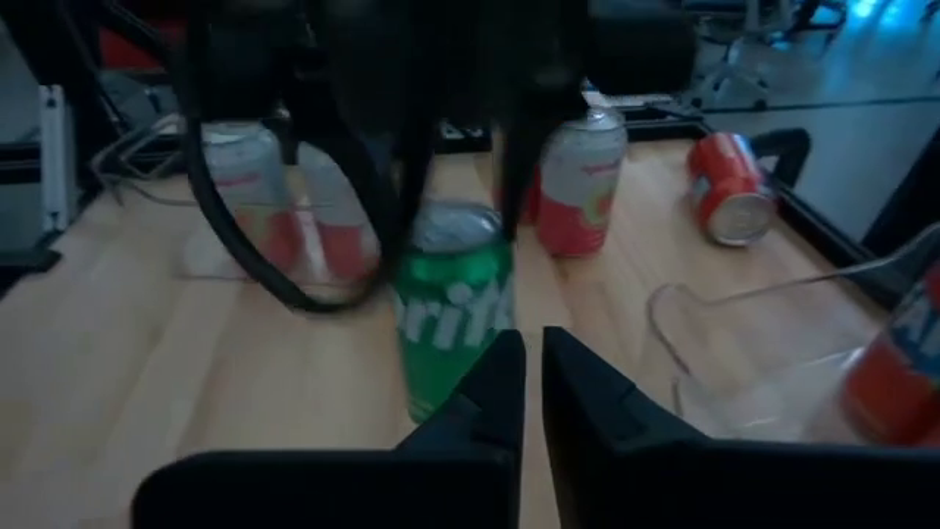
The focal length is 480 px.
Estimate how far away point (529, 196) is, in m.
0.456
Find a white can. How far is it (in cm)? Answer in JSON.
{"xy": [344, 228], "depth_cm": 37.3}
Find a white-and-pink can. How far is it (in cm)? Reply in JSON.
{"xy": [585, 152], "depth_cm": 37.0}
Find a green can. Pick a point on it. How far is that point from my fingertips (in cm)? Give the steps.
Where the fingertips would meet: at (521, 349), depth ≈ 10.9 cm
Green can: at (456, 306), depth ≈ 22.3 cm
Forward = object depth - fingertip depth = 22.3 - 10.9 = 11.4 cm
Right of the fingertips ≈ -1.9 cm
Down from the fingertips ≈ 0.0 cm
Total distance = √(forward² + right² + down²) = √(11.4² + (-1.9)² + 0.0²) = 11.6 cm
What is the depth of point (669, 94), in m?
0.180
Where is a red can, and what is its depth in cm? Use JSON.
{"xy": [732, 197], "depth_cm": 41.4}
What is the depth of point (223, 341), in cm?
36.7
